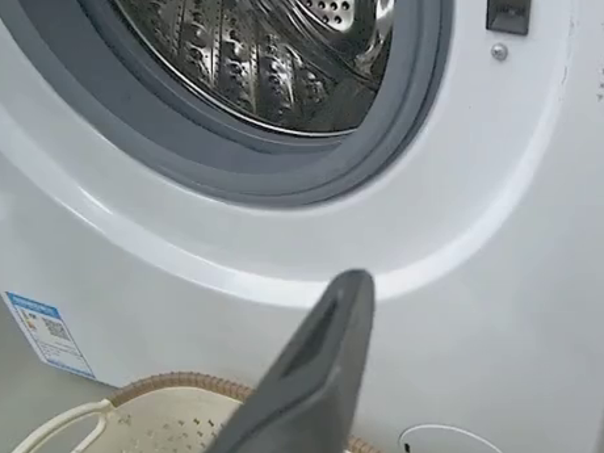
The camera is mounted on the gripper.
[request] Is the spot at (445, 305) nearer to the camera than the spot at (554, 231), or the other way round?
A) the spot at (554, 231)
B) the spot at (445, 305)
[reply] A
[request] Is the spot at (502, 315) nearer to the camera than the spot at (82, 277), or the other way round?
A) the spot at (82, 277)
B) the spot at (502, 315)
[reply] B
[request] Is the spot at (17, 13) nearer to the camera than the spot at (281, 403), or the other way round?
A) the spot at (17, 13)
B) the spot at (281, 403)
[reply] B
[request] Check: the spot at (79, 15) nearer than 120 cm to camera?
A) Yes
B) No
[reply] A
